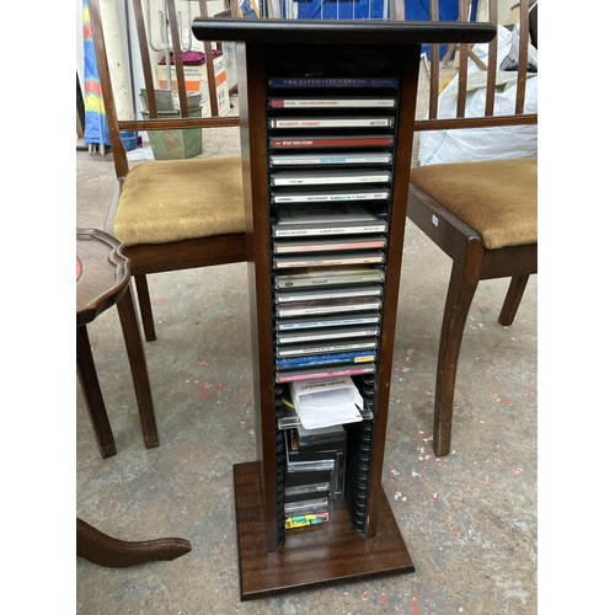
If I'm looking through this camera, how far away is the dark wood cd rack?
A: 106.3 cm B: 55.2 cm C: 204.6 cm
A
